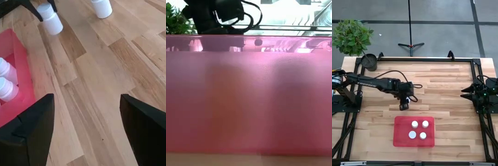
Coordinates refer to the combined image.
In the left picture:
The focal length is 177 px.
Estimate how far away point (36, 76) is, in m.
0.427
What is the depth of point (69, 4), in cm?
55.3
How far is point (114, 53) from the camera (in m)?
0.361
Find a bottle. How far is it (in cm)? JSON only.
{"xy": [51, 21], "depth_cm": 41.5}
